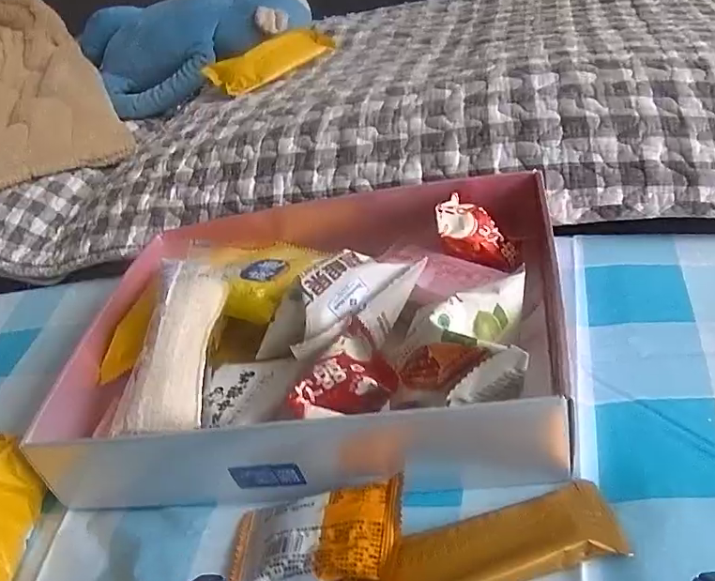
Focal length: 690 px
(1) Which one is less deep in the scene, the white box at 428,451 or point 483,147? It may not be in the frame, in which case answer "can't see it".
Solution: white box at 428,451
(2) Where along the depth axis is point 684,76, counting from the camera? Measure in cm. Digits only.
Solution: 41.6
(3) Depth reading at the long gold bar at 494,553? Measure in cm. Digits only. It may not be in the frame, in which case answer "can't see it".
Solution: 23.0
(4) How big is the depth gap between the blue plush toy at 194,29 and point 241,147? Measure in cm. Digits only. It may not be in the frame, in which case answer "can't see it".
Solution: 23.0
